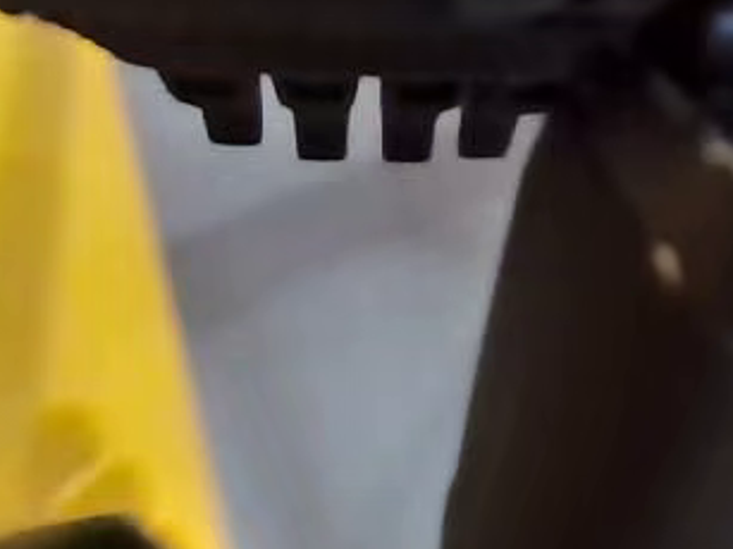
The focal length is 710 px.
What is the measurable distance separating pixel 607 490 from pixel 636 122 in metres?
0.025

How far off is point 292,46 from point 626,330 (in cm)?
3.0

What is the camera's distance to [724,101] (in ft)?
0.148

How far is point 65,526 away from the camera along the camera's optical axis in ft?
0.465

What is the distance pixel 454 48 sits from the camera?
0.049 metres

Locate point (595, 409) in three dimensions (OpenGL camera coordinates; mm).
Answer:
(16, -9, -50)

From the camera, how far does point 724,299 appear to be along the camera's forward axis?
42 millimetres

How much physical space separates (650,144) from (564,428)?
0.021 m

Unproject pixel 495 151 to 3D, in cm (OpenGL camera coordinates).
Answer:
(2.1, 2.0, -11.6)

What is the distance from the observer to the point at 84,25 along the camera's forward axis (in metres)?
0.051

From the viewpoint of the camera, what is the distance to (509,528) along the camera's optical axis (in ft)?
0.192

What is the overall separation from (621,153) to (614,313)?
0.011 m

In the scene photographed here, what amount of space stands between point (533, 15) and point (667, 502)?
0.033 meters

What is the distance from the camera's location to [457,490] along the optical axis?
0.066 metres

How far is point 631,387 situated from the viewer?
1.88 inches

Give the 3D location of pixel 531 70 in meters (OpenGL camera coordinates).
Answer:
(0.012, 0.015, -0.051)

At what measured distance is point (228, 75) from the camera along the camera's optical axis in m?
0.059
